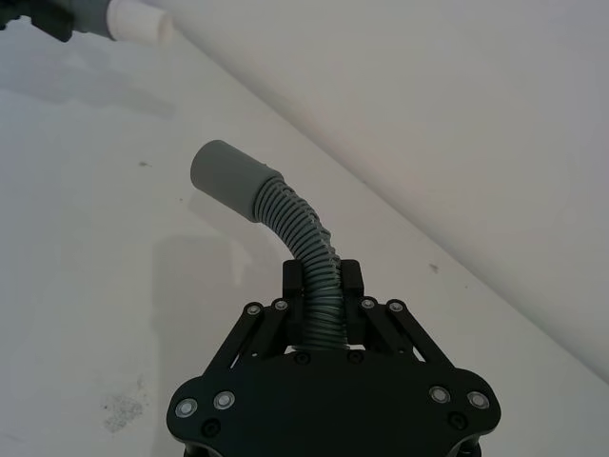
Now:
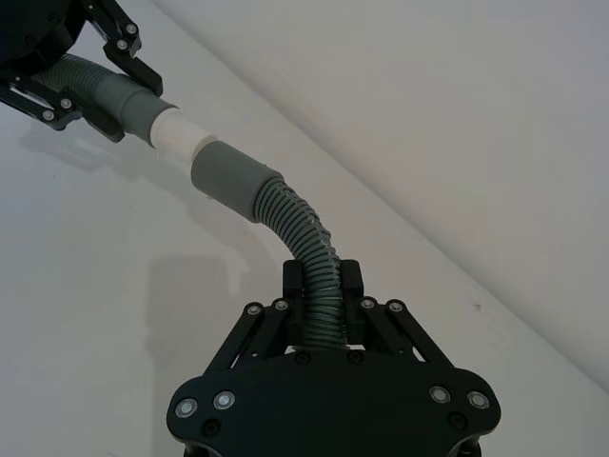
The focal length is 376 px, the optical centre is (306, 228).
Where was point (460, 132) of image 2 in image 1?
[412, 86]
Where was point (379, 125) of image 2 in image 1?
[332, 82]
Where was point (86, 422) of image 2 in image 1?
out of view
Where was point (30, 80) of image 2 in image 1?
out of view
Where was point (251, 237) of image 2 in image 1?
[190, 203]
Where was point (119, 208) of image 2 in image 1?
[41, 176]
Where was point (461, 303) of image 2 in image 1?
[417, 264]
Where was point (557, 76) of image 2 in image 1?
[506, 18]
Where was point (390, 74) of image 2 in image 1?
[339, 26]
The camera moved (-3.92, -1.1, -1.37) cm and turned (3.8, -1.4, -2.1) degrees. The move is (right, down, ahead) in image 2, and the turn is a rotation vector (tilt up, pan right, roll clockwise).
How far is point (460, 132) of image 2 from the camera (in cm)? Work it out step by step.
In image 1: (412, 86)
Lens distortion: small
Corrected for the turn = (412, 86) rotated by (-3.8, 1.4, 2.1) degrees = (424, 117)
Disparity in x = 424 − 460 = -36 px
Pixels from centre = 424 − 306 = 118 px
Depth = (focal length × move right − pixels from centre × move ahead) ÷ disparity = (376 × (-3.92) − 118 × (-1.37)) ÷ (-36) = (-1473.92 − (-161.66)) ÷ (-36) = -1312.26 ÷ (-36) = 36.5 cm
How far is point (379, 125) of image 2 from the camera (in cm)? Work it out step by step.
In image 1: (332, 82)
Lens distortion: small
Corrected for the turn = (332, 82) rotated by (-3.8, 1.4, 2.1) degrees = (345, 111)
Disparity in x = 345 − 379 = -34 px
Pixels from centre = 345 − 306 = 39 px
Depth = (focal length × move right − pixels from centre × move ahead) ÷ disparity = (376 × (-3.92) − 39 × (-1.37)) ÷ (-34) = (-1473.92 − (-53.43)) ÷ (-34) = -1420.49 ÷ (-34) = 41.8 cm
